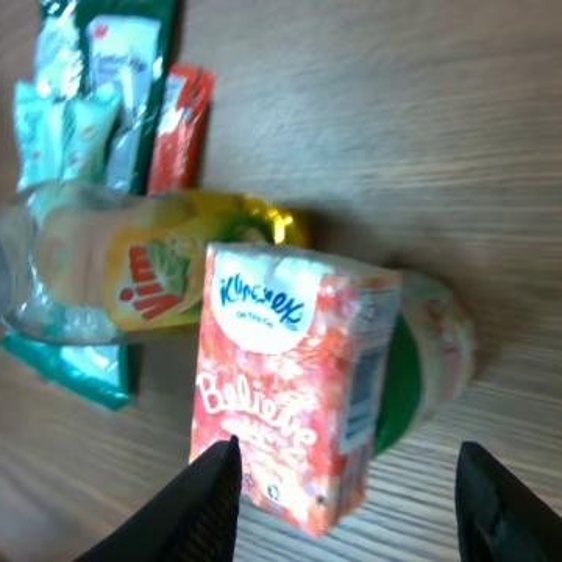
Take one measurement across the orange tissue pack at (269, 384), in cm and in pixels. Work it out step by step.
Real span ≈ 5.5 cm
Opposite edges: (197, 371), (379, 406)
Apparent span = √((379 − 197)² + (406 − 371)²) = 185 px
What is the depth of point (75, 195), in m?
0.174
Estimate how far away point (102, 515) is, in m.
0.390
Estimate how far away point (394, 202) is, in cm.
23.5
